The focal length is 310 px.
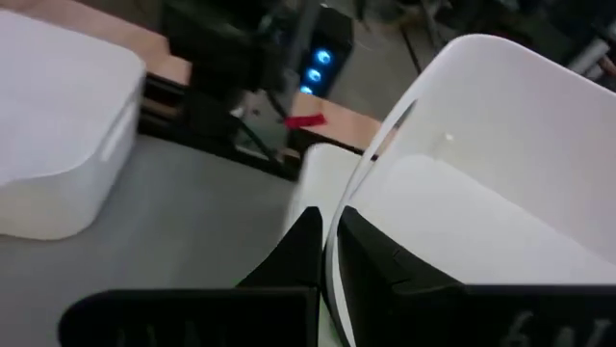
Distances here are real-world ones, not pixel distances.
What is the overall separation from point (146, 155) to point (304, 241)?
0.245 m

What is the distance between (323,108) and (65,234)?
0.990 feet

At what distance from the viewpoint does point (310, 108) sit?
0.398m

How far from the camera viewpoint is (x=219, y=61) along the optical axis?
0.811 ft

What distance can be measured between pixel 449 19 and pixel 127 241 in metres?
4.463

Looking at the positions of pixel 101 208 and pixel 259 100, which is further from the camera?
pixel 259 100

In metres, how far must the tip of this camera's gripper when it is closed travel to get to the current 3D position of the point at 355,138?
0.291

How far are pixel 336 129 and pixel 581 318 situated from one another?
14.08 inches

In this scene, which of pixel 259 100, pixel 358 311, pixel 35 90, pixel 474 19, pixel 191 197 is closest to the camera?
pixel 358 311

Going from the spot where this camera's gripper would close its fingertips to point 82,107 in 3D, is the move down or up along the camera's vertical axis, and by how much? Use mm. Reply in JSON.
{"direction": "up", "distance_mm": 61}

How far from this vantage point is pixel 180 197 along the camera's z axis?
262mm

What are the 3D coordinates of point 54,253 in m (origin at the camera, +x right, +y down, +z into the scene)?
(-0.162, 0.051, 0.201)

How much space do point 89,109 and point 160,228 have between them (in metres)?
0.096

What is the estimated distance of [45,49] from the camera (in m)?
0.218

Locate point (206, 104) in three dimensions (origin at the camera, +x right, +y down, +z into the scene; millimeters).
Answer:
(-89, -62, 280)

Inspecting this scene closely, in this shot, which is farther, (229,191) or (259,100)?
(259,100)

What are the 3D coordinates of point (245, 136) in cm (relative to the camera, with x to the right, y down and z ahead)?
(-6.1, -3.8, 31.9)

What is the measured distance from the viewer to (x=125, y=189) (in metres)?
0.248

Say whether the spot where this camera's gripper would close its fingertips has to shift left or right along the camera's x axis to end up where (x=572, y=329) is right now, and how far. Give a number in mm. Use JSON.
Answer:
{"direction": "right", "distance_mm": 21}

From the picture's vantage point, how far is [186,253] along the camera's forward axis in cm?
23.3

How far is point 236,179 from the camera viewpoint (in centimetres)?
29.6

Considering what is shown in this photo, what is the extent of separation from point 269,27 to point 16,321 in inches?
9.50

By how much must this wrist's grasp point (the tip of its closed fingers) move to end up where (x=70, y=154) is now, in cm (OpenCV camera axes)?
(-14.5, -3.0, 6.8)

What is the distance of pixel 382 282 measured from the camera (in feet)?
0.207

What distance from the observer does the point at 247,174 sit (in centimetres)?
30.7

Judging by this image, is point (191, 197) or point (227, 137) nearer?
point (191, 197)

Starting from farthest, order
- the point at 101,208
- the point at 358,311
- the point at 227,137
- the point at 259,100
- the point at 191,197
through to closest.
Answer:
the point at 259,100
the point at 227,137
the point at 191,197
the point at 101,208
the point at 358,311
